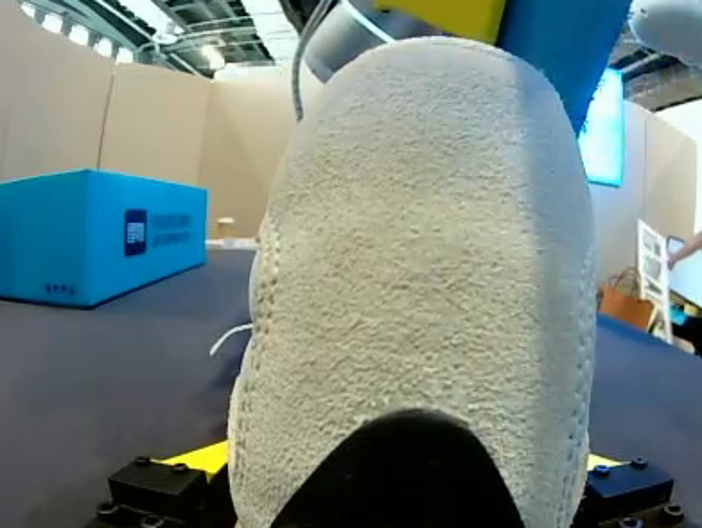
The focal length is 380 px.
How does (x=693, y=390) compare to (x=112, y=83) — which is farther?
(x=112, y=83)

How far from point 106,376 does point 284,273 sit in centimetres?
20.2

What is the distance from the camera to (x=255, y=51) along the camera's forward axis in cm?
570.9

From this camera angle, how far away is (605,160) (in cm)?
153.0

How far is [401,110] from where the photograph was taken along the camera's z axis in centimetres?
6.5

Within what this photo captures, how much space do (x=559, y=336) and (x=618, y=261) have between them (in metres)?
2.396

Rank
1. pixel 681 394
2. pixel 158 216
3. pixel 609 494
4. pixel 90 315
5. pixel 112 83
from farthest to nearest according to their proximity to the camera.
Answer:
pixel 112 83 → pixel 158 216 → pixel 90 315 → pixel 681 394 → pixel 609 494

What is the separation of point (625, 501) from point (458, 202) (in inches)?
2.83

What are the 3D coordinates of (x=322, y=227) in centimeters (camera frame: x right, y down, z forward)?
(-0.5, -0.6, 6.4)

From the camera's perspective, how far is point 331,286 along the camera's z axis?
6.1 centimetres

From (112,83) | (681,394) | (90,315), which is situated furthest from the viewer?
(112,83)

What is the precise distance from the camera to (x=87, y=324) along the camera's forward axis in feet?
0.931

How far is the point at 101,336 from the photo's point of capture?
25.7 cm

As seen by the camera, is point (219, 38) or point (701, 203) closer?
point (701, 203)

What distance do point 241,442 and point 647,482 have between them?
0.087m

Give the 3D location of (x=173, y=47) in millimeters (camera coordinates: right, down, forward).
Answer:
(-3120, -3737, 5238)

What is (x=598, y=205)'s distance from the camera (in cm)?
181.8

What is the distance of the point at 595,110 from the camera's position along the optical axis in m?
1.528

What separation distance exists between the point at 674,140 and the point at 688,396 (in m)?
2.932

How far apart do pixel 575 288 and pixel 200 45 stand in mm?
7028

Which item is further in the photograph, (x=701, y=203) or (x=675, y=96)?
(x=675, y=96)

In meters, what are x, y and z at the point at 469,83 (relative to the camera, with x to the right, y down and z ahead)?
(0.021, -0.035, 0.064)

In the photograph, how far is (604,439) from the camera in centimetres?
14.8
